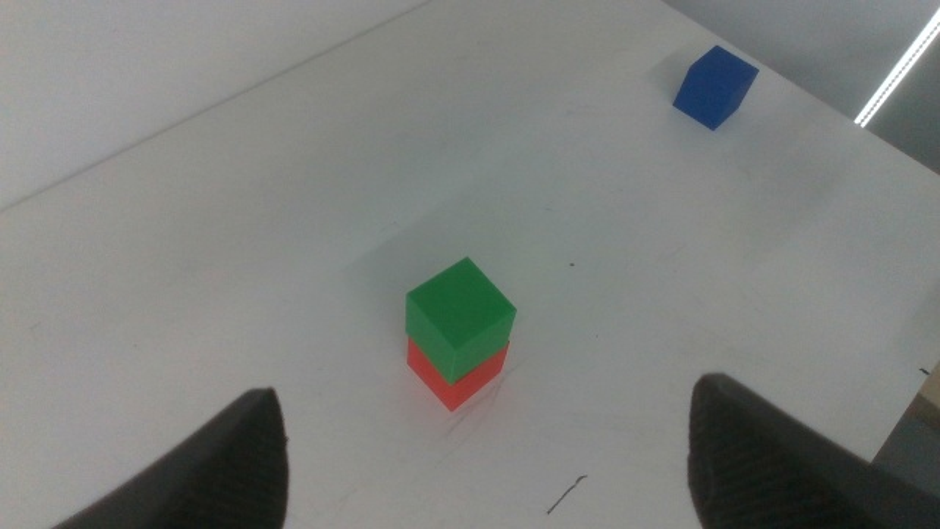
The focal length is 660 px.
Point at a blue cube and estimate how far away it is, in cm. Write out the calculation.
Pixel: (720, 78)
Opposite edges: (687, 71), (740, 102)
Span in the image = √((740 - 687)² + (102 - 71)²) = 61 px
Physical span ≈ 6.0 cm
Distance from the camera = focal length · physical span / span in the image = 660 · 6.0 / 61 = 64.9 cm
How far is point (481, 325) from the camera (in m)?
0.389
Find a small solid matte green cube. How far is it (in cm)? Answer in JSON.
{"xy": [458, 309], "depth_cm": 39.2}
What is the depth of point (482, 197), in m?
0.607
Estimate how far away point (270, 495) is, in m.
0.110
